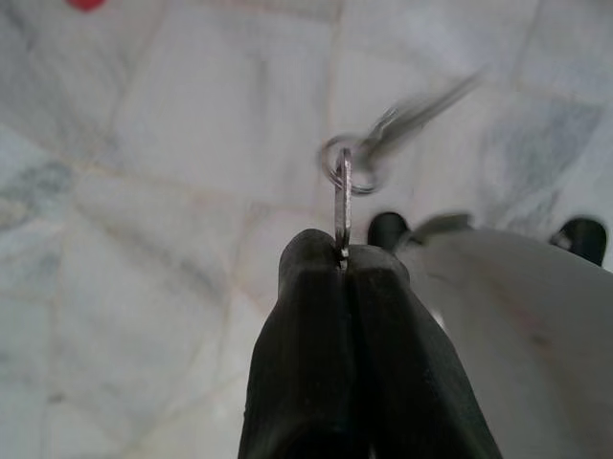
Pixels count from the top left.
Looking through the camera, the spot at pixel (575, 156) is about 59.7 cm away.
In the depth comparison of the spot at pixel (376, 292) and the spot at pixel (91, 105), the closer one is the spot at pixel (376, 292).
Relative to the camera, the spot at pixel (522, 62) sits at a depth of 58.9 cm.
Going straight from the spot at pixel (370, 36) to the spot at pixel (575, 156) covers 36.5 cm.
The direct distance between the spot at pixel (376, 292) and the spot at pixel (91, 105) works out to 72.4 cm.
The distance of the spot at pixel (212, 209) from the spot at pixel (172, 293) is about 16.4 cm.
